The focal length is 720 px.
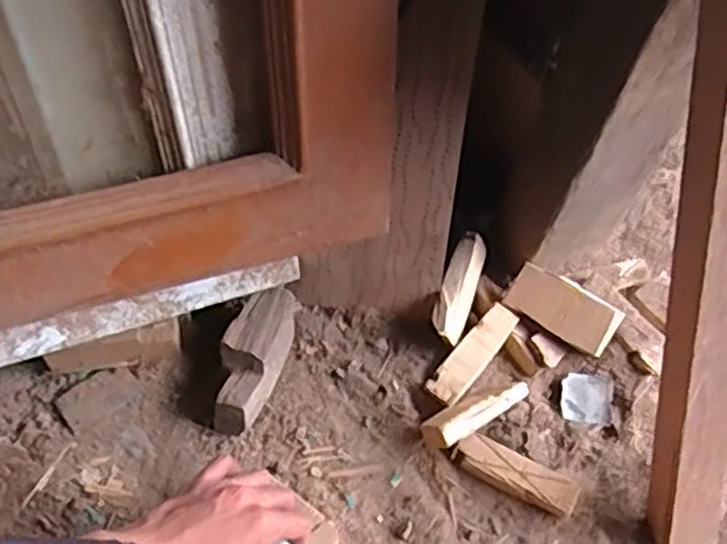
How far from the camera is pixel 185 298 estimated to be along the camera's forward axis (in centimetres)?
72.1

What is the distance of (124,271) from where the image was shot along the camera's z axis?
2.007ft

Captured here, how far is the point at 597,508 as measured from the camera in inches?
28.40

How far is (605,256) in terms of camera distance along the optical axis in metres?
0.866

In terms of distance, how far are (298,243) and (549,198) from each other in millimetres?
262

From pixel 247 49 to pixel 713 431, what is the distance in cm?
50.2

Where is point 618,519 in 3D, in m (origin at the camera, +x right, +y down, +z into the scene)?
(0.253, 0.245, 0.717)

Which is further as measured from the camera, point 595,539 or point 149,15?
point 595,539

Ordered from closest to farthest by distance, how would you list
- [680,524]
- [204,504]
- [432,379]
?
[204,504], [680,524], [432,379]

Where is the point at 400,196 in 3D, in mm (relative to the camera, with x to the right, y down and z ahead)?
(38, -76, 732)

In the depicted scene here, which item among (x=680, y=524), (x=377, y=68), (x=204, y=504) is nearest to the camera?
(x=204, y=504)

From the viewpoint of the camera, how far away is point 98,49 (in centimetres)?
56.4

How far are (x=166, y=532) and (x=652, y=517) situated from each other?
17.96 inches

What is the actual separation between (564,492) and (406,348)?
0.718 feet

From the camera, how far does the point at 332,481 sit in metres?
0.731

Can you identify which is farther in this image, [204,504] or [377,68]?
[377,68]

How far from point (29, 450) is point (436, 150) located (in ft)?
1.613

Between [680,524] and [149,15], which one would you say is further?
[680,524]

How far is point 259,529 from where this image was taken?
0.512 meters

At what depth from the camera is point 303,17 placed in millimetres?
521

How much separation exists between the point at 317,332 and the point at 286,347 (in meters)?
0.048

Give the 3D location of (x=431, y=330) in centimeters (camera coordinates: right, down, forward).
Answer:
(7.4, 6.5, 79.7)

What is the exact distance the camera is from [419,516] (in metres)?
0.714
